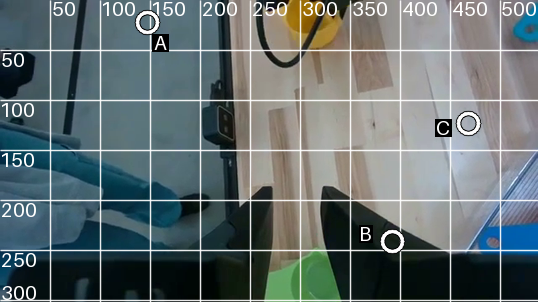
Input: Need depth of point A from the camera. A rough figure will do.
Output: about 1710 mm
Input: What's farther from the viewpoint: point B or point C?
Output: point C
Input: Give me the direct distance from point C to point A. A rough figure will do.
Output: about 1897 mm
